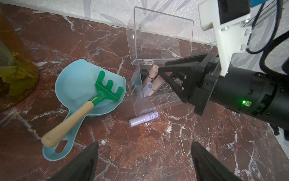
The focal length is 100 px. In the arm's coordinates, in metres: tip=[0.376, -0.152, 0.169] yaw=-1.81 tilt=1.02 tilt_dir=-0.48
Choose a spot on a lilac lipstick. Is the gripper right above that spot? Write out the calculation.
Lilac lipstick: pixel (144, 118)
Spot straight below the gripper: (118, 148)
Offset right in the image ≈ 0.054 m
Offset up in the image ≈ 0.063 m
Image right, in the arm's axes = (cos(yaw), sin(yaw)) = (cos(-1.81), sin(-1.81)) = (-0.237, -0.972)
Image up, in the arm's axes = (-sin(yaw), cos(yaw)) = (0.972, -0.237)
Move = offset right · image right + offset up · image up = 0.054 · (-0.237, -0.972) + 0.063 · (0.972, -0.237) = (0.048, -0.067) m
Target = tip + move = (0.376, -0.152) + (0.048, -0.067) = (0.424, -0.219) m
Distance to move = √(0.048² + (-0.067)²) = 0.082 m
Lined up (within 0.02 m)? 0.082 ≥ 0.02, so no
